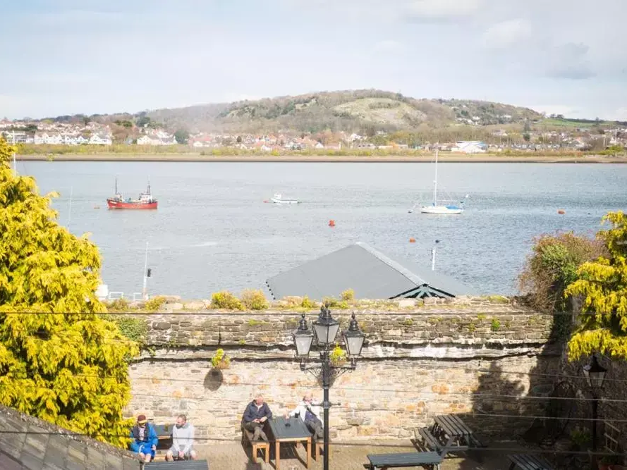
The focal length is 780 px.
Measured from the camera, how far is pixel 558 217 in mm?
78952

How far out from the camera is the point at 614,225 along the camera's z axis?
12.2 metres

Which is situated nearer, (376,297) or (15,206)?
(15,206)

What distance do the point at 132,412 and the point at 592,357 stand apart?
819 centimetres

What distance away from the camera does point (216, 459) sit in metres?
14.0

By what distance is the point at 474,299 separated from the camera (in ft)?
53.9

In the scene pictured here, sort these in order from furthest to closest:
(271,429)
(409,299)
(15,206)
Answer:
(409,299) → (271,429) → (15,206)

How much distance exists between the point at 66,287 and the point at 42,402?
1693 millimetres

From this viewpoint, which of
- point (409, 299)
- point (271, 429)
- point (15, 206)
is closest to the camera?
point (15, 206)

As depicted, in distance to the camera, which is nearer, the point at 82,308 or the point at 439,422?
the point at 82,308

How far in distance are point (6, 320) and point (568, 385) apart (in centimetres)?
1020

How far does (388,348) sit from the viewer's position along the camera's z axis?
48.7 feet

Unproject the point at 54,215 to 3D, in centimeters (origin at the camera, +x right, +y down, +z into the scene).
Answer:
(-396, -29, 1183)

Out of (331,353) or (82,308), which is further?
(331,353)

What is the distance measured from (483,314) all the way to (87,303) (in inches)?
293

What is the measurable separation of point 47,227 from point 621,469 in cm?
997

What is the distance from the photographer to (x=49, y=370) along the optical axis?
439 inches

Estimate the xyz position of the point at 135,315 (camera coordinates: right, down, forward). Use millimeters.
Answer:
(-3353, 1511, 14528)

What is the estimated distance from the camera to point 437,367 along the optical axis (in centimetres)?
1503

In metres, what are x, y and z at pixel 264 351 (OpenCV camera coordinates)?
(-0.92, 2.21, 14.64)

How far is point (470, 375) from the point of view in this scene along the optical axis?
15134 mm

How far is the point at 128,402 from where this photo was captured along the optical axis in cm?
1294

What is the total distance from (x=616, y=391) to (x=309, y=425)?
535 cm
